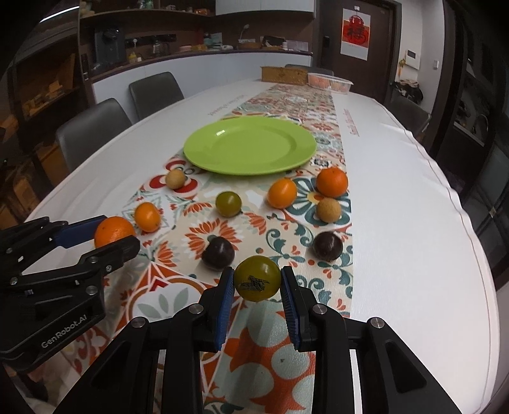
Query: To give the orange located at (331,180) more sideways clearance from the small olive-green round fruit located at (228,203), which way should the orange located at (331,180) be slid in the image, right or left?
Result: right
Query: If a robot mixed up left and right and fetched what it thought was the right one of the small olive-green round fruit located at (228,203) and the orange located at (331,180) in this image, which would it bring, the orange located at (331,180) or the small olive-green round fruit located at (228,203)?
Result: the small olive-green round fruit
